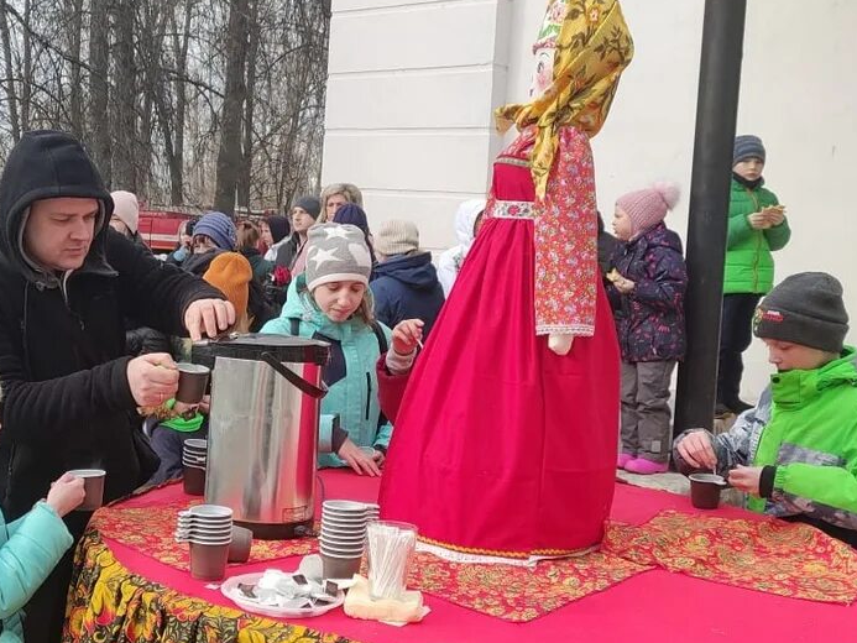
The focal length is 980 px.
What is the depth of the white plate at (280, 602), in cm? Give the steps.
Edges: (220, 585), (341, 605)
Actual size ≈ 20.7 cm
Size in the image = √((341 - 220)² + (605 - 585)²) = 123 px
Distance from the camera = focal length × actual size / size in the image = 980 × 20.7 / 123 = 164.9 cm
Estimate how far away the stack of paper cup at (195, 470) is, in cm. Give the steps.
Edges: (195, 438), (193, 495)
Actual size ≈ 14.7 cm
Size in the image = √((195 - 193)² + (495 - 438)²) = 57 px
Distance from the camera = focal length × actual size / size in the image = 980 × 14.7 / 57 = 252.7 cm
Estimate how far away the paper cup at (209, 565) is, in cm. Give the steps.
Edges: (209, 544), (209, 583)
Actual size ≈ 7.2 cm
Size in the image = 583 - 544 = 39 px
Distance from the camera = focal length × actual size / size in the image = 980 × 7.2 / 39 = 180.9 cm
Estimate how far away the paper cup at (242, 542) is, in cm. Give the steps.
Edges: (243, 527), (237, 563)
Actual size ≈ 7.3 cm
Size in the image = √((243 - 237)² + (563 - 527)²) = 36 px
Distance from the camera = focal length × actual size / size in the image = 980 × 7.3 / 36 = 198.7 cm
